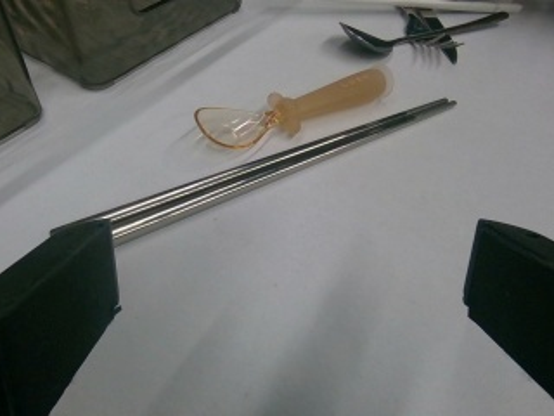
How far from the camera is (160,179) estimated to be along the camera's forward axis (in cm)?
17.3

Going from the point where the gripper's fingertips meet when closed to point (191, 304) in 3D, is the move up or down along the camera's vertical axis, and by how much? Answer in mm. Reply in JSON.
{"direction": "down", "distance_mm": 28}

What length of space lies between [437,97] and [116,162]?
8.02 inches

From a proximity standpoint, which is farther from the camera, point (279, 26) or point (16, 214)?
point (279, 26)

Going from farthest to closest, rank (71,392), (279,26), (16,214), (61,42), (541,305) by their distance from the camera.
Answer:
(279,26) > (61,42) > (16,214) > (71,392) > (541,305)

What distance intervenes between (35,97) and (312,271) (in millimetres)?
158

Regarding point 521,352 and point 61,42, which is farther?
point 61,42

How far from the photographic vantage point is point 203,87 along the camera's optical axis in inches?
8.69

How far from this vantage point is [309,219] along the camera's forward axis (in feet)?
0.566

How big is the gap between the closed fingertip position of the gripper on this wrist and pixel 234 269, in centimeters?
4.6

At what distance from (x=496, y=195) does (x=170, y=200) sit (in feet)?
0.546

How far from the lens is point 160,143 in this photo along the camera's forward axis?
18.8cm

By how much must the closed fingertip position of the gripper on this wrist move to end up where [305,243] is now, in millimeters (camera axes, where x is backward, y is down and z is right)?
(-50, 8, 9)

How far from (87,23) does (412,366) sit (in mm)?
209

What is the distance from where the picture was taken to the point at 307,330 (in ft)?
0.460

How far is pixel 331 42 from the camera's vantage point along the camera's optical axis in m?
0.278

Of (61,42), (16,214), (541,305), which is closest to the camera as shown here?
(541,305)

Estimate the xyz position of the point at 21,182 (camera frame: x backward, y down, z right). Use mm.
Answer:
(-160, -11, -113)

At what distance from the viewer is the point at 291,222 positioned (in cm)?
17.0

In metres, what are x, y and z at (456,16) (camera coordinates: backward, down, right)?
(-0.338, -0.168, 0.157)

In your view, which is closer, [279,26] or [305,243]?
[305,243]

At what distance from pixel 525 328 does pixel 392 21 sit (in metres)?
0.301

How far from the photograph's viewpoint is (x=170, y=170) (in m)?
0.178

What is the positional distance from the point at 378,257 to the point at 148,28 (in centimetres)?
17.8

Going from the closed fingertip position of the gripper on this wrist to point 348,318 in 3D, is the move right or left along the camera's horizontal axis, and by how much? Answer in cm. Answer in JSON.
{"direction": "right", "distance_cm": 2.4}

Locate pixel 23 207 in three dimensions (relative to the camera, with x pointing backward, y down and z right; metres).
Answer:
(-0.152, 0.000, -0.107)

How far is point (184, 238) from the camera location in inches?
6.14
